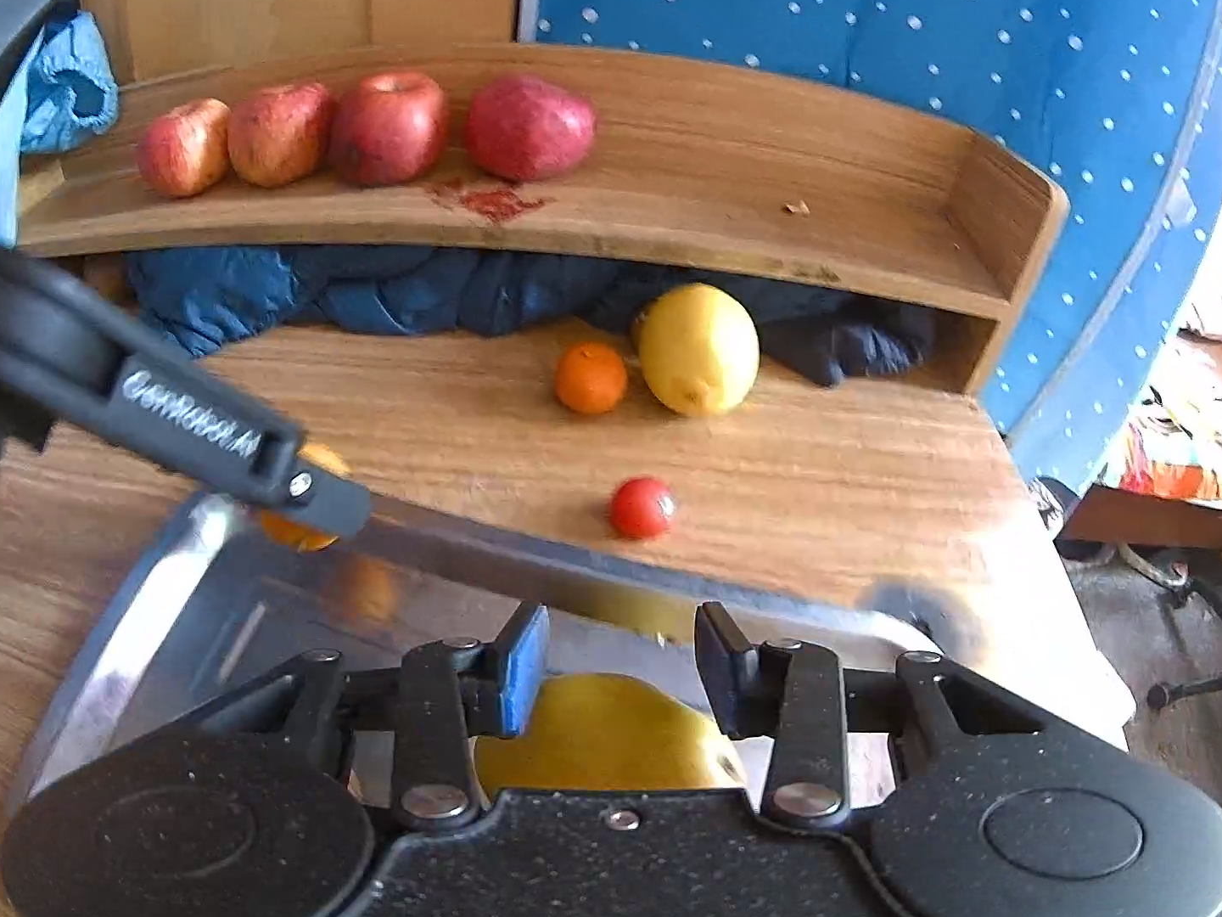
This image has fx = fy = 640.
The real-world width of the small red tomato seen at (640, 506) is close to 2.5cm.
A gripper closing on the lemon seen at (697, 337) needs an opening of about 5.3cm.
